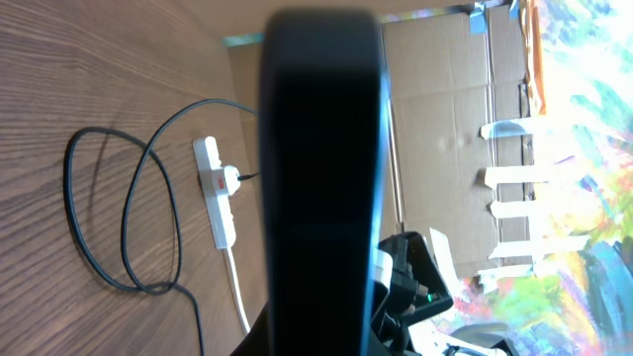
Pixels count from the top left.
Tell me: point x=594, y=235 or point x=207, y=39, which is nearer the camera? point x=207, y=39
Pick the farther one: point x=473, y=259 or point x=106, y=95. point x=473, y=259
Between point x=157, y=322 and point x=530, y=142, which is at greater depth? point x=530, y=142
